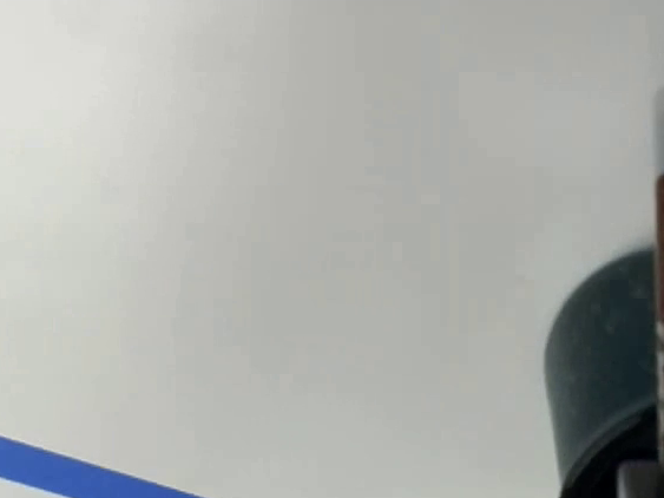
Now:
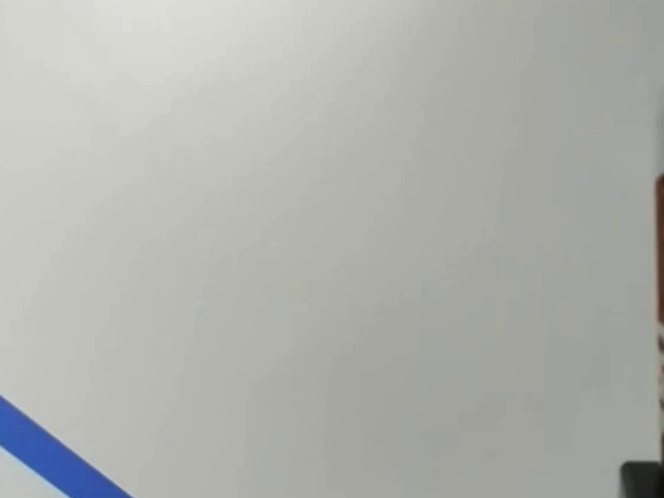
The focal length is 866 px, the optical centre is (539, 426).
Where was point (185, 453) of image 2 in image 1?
[108, 398]
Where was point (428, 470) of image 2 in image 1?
[305, 314]
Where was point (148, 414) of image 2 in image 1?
[59, 374]
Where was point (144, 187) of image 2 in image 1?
out of view
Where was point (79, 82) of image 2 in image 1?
out of view
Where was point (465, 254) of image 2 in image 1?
[219, 88]
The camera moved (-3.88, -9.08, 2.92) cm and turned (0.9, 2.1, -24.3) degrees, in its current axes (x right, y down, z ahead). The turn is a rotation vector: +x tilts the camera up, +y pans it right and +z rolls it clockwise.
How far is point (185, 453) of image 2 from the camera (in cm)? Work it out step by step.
Same point in image 1: (108, 398)
Lens distortion: small
Corrected for the turn = (108, 398) rotated by (-0.9, -2.1, 24.3) degrees = (118, 226)
Shift in y = 226 - 453 = -227 px
Pixels from centre = 226 - 426 = -200 px
Depth = (focal length * move down - pixels from centre * move ahead) / shift = (866 * (-9.08) - (-200) * 2.92) / (-227) = (-7863.28 - (-584)) / (-227) = -7279.28 / (-227) = 32.1 cm
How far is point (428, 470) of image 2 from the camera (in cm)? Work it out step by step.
Same point in image 1: (305, 314)
Lens distortion: small
Corrected for the turn = (305, 314) rotated by (-0.9, -2.1, 24.3) degrees = (337, 233)
Shift in y = 233 - 470 = -237 px
Pixels from centre = 233 - 426 = -193 px
Depth = (focal length * move down - pixels from centre * move ahead) / shift = (866 * (-9.08) - (-193) * 2.92) / (-237) = (-7863.28 - (-563.56)) / (-237) = -7299.72 / (-237) = 30.8 cm
